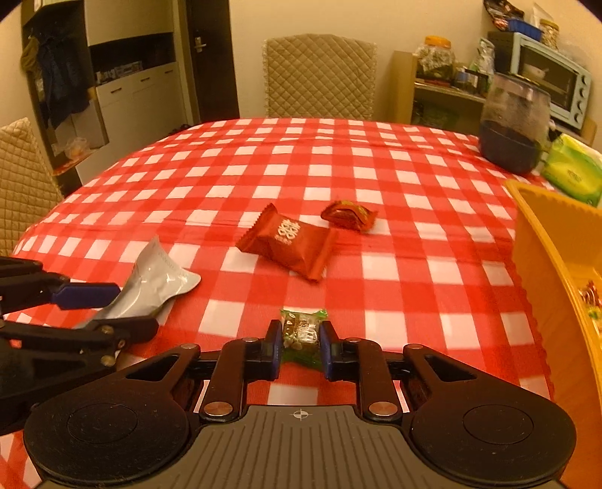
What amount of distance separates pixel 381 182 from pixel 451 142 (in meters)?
0.25

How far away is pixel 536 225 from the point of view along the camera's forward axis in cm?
14.6

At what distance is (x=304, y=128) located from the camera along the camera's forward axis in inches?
18.12

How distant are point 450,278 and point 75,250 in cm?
37.2

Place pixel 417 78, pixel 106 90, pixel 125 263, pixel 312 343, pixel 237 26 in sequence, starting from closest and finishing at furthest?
pixel 312 343 → pixel 125 263 → pixel 417 78 → pixel 237 26 → pixel 106 90

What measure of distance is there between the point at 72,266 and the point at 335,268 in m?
0.27

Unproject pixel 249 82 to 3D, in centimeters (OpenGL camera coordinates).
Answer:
(-23.9, 84.5, -113.2)

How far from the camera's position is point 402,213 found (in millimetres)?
264

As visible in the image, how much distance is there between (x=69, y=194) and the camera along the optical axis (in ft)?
4.92

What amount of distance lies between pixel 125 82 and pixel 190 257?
2.44 metres

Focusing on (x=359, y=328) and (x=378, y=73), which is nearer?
(x=359, y=328)

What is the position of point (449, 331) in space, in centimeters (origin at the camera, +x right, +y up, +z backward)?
(10.2, -4.8, -16.7)

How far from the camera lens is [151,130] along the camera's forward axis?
2159 mm

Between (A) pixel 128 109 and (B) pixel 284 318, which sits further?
(A) pixel 128 109

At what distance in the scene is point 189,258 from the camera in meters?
0.23

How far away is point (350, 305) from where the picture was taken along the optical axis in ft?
0.62

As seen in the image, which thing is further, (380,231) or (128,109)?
(128,109)

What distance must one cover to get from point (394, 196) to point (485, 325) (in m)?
0.17

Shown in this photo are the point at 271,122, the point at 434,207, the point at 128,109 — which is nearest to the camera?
the point at 434,207

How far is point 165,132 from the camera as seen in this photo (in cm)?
238.4

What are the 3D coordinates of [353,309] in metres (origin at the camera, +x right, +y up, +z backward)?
(0.036, -0.033, -0.186)

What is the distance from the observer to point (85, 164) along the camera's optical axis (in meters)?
1.50

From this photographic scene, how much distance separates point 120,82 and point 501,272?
2.58 meters
